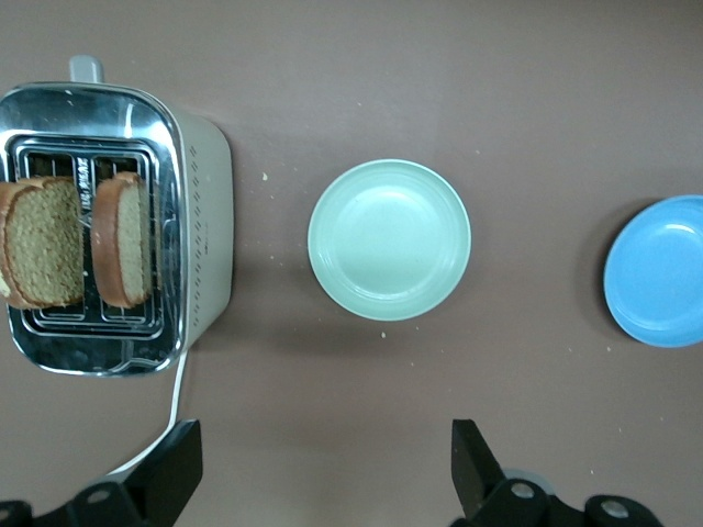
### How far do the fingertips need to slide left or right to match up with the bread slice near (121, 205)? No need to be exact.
16 cm left

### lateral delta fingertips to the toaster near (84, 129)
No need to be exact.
20 cm left

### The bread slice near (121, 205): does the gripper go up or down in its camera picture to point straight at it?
up

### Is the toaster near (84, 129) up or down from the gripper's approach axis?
up

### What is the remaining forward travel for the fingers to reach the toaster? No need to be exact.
18 cm

